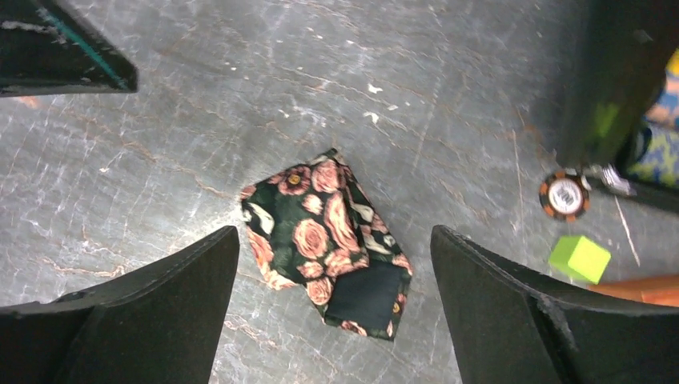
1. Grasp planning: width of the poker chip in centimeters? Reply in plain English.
3.9 centimeters or so.
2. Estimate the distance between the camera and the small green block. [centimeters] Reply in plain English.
About 24.8 centimeters from the camera.
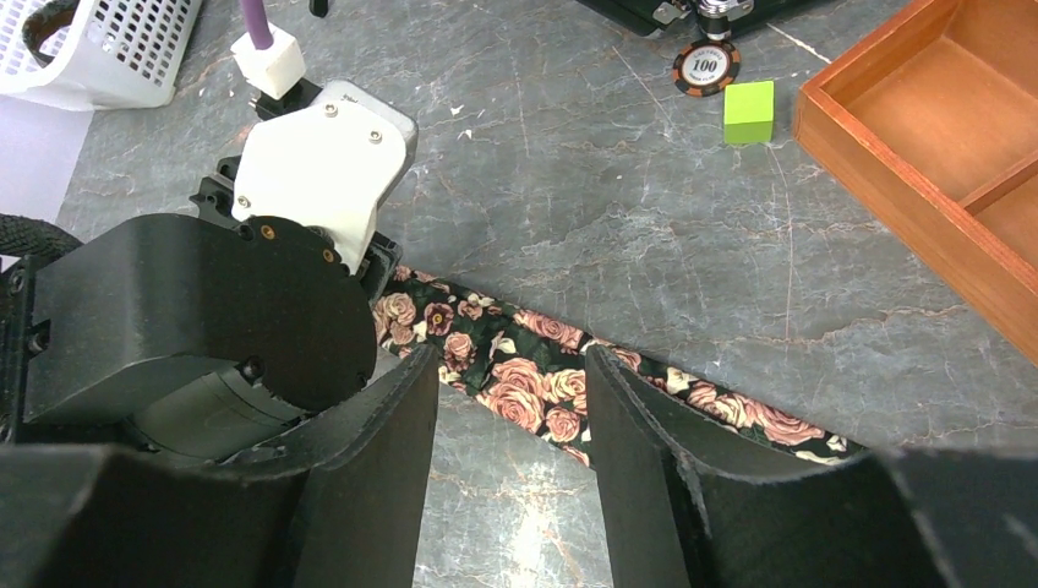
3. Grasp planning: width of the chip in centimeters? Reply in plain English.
3.8 centimeters or so.
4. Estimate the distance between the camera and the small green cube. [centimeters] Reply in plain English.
About 28.9 centimeters from the camera.
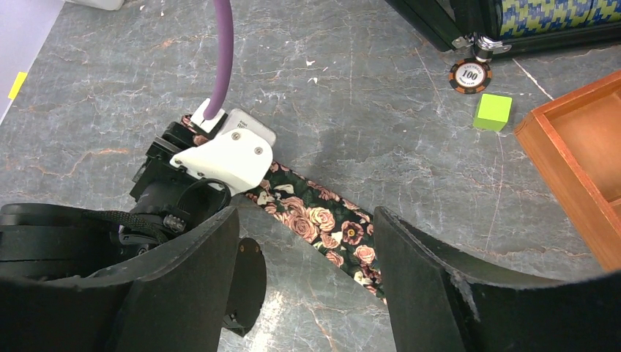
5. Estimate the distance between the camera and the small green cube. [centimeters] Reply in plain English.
About 28.7 centimeters from the camera.
